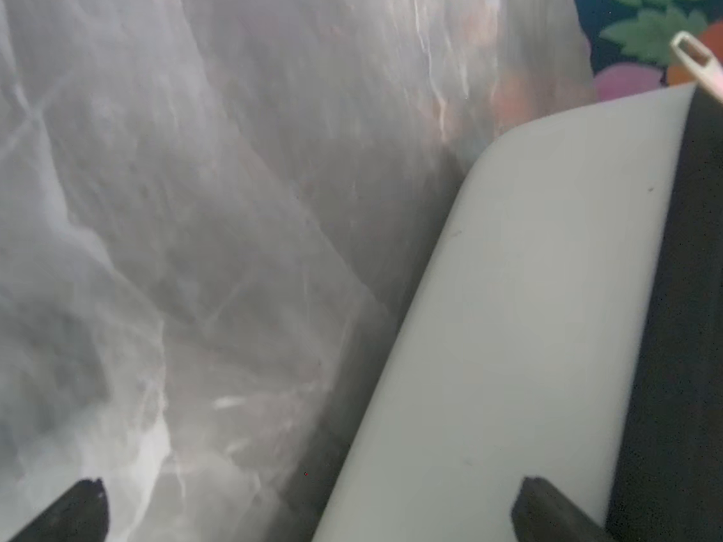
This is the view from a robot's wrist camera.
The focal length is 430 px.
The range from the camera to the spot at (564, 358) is 0.129 metres.
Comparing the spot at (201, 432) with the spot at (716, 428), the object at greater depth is the spot at (201, 432).
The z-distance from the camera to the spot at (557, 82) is 0.274 metres.
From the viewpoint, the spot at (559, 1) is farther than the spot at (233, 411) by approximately 0.126 metres.
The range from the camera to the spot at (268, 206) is 0.139 metres.
